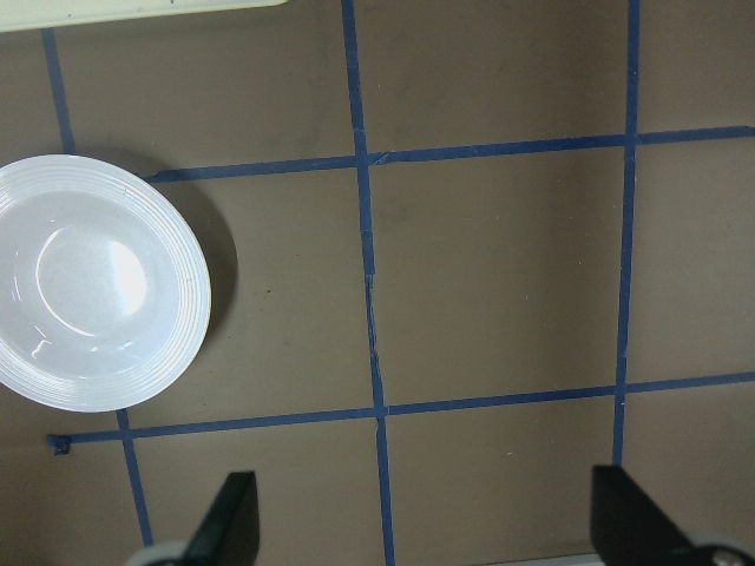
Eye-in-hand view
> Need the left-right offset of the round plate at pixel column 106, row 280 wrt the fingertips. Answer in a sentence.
The sideways correction needed to align the end effector with the round plate is 10.0 in left.
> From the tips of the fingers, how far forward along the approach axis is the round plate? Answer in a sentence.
Moving straight along its axis, the tool tip reaches the level of the round plate after 12.8 in.
